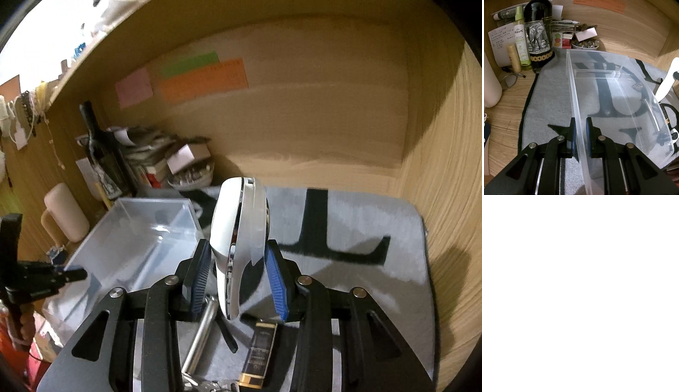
Check whether the distance from the camera to point (218, 246) exceeds 9 in. Return a boolean. false
is the camera less than 4 in away from the metal rod at (202, 335)
Return a boolean. false
What depth would a depth sensor at the camera report for the bin at (135, 240)? 12.5 in
